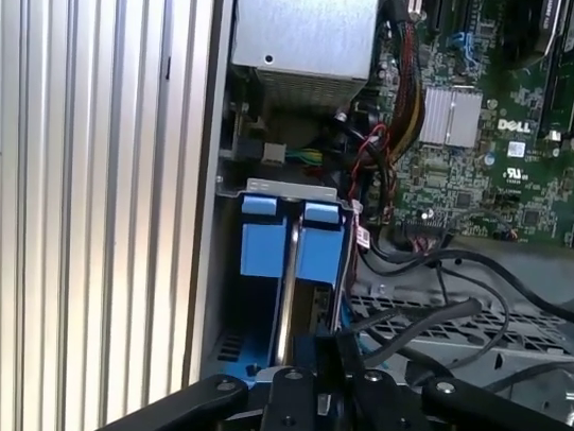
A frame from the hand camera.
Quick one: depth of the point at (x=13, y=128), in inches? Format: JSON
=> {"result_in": 14.2}
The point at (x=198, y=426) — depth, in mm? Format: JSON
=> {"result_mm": 90}
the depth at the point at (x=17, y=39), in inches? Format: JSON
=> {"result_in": 13.9}
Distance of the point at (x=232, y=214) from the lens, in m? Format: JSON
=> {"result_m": 0.222}
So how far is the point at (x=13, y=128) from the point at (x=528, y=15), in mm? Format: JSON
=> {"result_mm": 411}
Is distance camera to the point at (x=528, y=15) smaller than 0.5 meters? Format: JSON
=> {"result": true}
